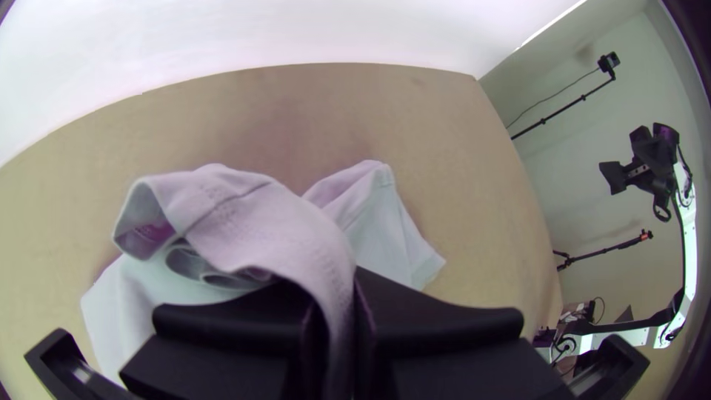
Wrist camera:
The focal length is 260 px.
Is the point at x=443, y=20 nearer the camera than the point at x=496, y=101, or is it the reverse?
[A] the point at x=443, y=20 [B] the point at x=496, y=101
A
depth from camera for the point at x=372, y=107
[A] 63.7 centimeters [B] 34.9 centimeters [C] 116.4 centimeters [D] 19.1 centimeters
B
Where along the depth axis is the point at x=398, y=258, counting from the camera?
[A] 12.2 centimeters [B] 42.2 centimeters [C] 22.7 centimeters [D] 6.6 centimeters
C
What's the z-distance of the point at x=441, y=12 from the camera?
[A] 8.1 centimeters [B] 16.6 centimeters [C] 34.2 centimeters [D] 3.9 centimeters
C
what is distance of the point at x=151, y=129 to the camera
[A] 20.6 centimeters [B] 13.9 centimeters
A
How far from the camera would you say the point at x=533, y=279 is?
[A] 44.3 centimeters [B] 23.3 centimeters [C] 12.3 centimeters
A
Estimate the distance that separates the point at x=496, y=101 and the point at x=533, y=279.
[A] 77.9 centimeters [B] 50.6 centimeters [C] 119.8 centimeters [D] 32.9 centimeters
C
